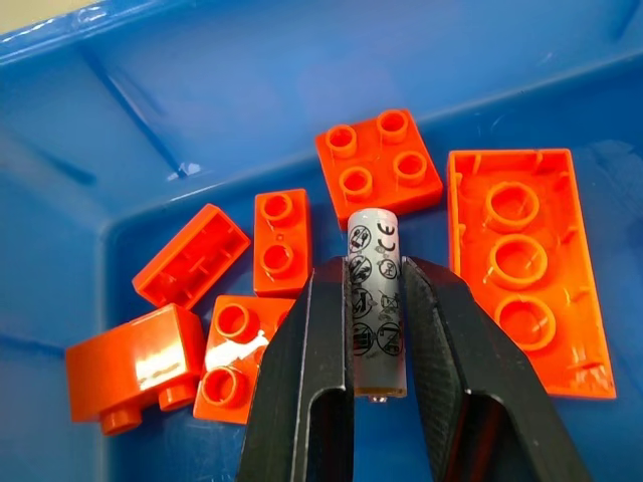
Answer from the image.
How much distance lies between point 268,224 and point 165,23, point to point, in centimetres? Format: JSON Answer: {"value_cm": 5.7}
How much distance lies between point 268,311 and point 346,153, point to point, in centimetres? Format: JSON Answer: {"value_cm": 5.3}
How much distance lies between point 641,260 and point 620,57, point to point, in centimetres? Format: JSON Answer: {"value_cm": 7.5}
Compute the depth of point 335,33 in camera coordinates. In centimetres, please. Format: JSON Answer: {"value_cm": 10.4}
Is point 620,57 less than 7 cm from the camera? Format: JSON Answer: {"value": false}
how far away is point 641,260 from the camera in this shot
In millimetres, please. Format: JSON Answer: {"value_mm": 102}
